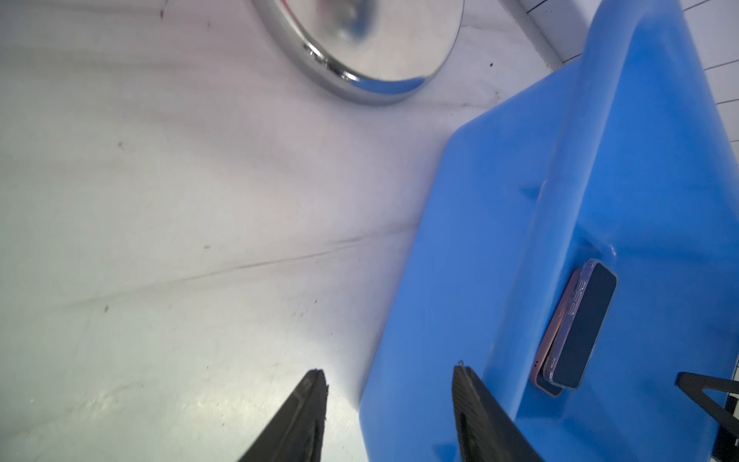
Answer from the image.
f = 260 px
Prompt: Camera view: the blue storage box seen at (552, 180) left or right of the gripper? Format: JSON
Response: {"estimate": "right"}

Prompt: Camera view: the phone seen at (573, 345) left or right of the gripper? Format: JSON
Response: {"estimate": "right"}

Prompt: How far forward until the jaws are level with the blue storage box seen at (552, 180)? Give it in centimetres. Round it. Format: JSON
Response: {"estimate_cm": 4}

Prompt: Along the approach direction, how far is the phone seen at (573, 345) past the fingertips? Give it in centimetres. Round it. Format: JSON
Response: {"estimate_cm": 15}

